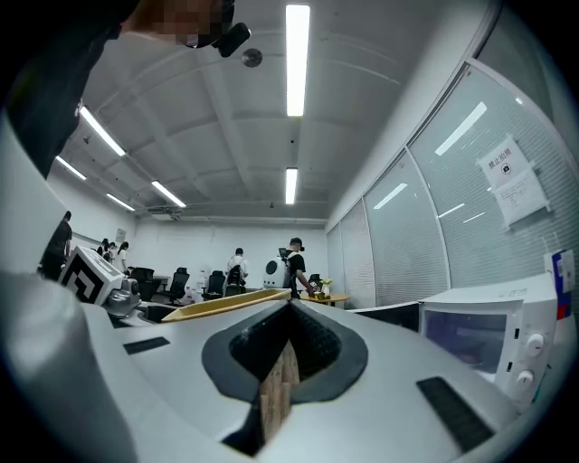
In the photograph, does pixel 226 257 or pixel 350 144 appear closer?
pixel 350 144

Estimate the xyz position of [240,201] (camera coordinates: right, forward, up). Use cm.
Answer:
(-147.7, 384.8, 91.7)

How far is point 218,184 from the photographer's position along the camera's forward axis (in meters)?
3.58

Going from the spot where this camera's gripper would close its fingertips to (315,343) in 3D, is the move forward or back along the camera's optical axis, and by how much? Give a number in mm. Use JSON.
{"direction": "back", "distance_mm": 37}

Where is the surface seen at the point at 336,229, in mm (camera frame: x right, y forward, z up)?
(1092, 3130, 74)

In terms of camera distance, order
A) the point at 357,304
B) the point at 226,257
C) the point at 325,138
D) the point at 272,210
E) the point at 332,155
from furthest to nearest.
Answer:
1. the point at 272,210
2. the point at 226,257
3. the point at 332,155
4. the point at 325,138
5. the point at 357,304

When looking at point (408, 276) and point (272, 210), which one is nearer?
point (408, 276)

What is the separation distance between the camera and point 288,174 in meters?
2.27

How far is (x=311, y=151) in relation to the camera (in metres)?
2.59

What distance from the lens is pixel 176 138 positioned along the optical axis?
2058mm

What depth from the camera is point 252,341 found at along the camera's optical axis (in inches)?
2.46

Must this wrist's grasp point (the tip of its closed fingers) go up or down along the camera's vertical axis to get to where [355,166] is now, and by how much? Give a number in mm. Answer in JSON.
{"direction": "up", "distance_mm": 1224}

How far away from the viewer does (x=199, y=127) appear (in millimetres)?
1962

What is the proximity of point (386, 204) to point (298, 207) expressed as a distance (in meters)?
2.91

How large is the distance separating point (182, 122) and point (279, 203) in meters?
2.92

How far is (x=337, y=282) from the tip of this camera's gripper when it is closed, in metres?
3.16

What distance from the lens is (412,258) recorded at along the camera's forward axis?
41.02 inches

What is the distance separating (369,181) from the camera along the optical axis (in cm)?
179.6

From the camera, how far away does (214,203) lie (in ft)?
12.79

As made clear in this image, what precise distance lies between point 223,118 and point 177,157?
5.476 feet

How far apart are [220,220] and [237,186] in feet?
3.58

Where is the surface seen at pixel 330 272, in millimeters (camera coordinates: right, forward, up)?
(1040, 3409, -1046)

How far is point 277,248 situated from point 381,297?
9.445 feet

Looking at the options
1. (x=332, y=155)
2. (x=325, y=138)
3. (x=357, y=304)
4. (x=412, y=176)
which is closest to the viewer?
(x=412, y=176)

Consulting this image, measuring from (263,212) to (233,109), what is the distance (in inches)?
109.44

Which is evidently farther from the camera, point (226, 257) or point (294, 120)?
point (226, 257)

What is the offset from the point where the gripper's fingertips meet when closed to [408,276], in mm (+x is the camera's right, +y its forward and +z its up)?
(1165, 965, -379)
